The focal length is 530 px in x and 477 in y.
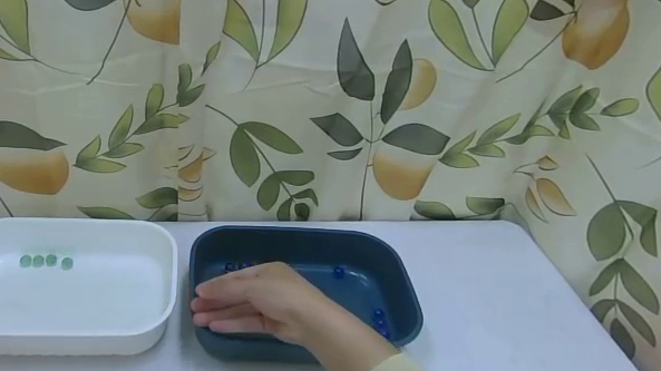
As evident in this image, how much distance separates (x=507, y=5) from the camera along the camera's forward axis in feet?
1.910

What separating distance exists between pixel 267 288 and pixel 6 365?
0.287 metres

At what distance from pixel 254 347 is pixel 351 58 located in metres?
0.354

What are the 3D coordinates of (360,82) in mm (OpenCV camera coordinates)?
(33, -127, 600)

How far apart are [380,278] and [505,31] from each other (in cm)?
33.8

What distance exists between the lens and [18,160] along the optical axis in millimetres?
575

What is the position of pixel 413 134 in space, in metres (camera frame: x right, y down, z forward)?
(0.104, -0.074, 0.716)

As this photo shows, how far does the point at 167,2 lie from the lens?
0.520 metres

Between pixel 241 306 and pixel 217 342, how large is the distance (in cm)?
9.3

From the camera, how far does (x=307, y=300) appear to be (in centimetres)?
45.8

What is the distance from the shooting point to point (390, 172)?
74.6cm

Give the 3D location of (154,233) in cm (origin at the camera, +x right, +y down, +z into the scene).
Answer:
(-21.6, 6.8, 64.7)

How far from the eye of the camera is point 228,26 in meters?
0.535

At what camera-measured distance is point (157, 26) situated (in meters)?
0.531

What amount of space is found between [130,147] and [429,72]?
36.8 centimetres

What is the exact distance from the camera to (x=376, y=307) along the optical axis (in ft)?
2.182

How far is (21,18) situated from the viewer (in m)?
0.441
